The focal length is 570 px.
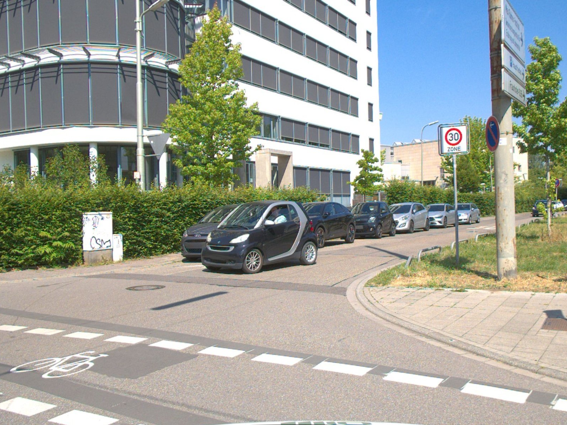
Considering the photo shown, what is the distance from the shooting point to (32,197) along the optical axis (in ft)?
48.3

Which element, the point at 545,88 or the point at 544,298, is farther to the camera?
the point at 545,88

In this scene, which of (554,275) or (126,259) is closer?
(554,275)

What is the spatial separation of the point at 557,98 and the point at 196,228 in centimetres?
1205

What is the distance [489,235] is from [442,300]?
464 inches

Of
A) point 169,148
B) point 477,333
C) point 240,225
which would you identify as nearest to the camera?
point 477,333

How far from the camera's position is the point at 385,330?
6447 mm

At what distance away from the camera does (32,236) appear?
14.7 meters

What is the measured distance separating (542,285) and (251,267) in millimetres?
6049

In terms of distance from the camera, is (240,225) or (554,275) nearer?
(554,275)

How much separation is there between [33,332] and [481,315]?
17.6 ft

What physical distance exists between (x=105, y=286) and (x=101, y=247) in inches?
221

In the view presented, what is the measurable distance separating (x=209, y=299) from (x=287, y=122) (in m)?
31.4

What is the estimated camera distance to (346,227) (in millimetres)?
21271

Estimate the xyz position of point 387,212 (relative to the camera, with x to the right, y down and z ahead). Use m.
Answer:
(4.56, 0.01, 24.97)

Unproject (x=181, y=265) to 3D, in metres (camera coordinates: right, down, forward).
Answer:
(-2.36, 1.19, 13.40)

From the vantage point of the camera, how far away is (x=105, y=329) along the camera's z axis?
6.84 m

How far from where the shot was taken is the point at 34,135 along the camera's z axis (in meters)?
23.7

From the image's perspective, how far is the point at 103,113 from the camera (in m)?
23.1

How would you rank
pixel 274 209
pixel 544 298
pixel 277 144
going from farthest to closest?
pixel 277 144
pixel 274 209
pixel 544 298

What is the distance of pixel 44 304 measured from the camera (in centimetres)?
870

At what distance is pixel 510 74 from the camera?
9.39 metres

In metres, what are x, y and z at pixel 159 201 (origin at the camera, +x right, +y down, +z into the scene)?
(-3.73, -0.31, 17.27)
